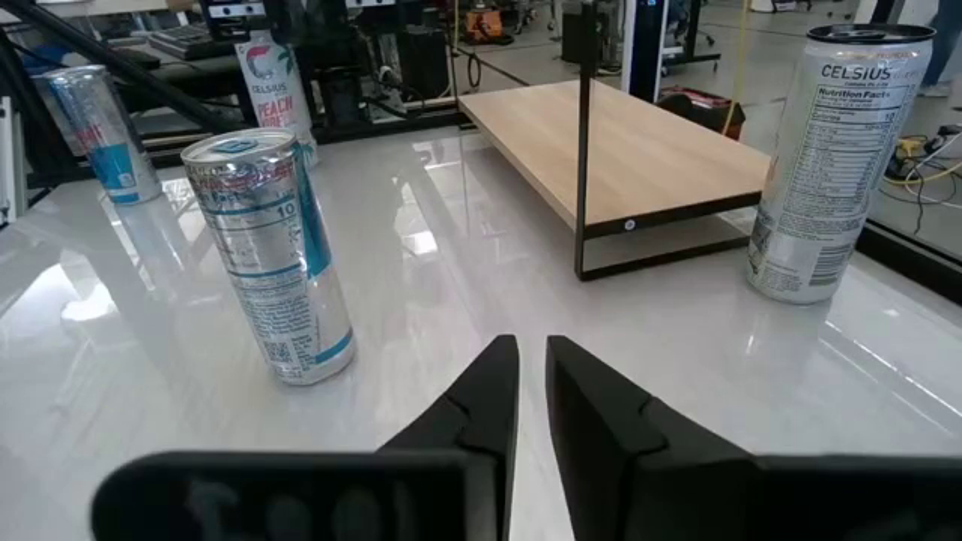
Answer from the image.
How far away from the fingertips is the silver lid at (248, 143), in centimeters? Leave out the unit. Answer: 19.3
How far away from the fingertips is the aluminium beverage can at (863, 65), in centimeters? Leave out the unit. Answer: 25.4
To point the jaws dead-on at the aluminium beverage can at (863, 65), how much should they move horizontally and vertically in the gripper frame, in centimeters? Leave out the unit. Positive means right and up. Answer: [17.9, 6.8]
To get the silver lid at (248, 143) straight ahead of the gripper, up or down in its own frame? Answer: up
